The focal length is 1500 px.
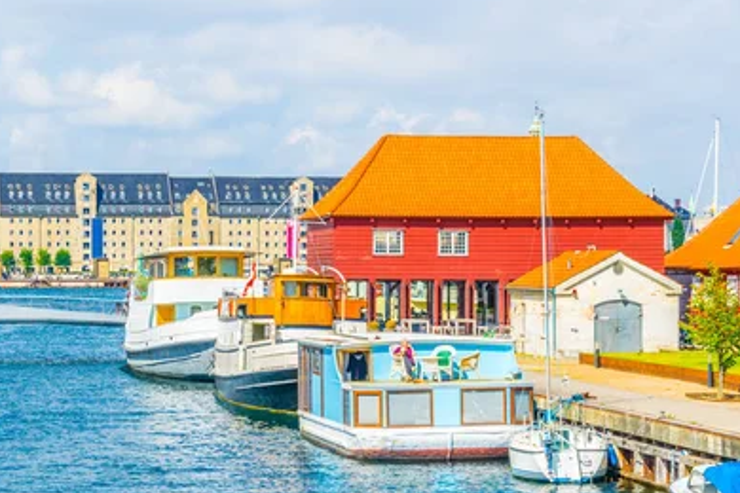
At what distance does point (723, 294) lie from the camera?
46592 millimetres

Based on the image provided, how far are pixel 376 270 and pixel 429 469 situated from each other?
35520mm

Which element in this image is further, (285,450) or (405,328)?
(405,328)

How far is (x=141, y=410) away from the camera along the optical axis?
58871 mm

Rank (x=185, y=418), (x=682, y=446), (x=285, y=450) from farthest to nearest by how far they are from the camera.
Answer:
1. (x=185, y=418)
2. (x=285, y=450)
3. (x=682, y=446)

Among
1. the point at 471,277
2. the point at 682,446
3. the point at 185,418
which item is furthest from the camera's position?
the point at 471,277

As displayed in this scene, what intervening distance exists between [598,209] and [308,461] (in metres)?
38.1

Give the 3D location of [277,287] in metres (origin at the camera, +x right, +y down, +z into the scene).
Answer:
(-3.70, 1.64, 60.20)

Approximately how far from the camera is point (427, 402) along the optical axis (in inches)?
1632

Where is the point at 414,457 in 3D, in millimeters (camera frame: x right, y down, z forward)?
(1223, 5812, 41252)

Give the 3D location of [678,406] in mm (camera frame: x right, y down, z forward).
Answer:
(8751, 4556, 42955)

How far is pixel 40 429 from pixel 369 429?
15.8m

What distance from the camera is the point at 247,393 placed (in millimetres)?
54861

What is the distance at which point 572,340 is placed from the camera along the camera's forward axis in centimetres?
6171

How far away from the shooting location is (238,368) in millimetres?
55976

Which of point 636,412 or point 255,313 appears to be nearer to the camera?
point 636,412

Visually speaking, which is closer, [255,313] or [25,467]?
[25,467]

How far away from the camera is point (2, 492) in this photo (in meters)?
38.1

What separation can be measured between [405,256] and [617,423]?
36400 mm

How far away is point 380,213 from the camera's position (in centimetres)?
7521

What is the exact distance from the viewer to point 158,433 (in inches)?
2002

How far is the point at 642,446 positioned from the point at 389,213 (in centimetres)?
3831

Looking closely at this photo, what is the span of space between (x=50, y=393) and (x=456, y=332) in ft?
61.1
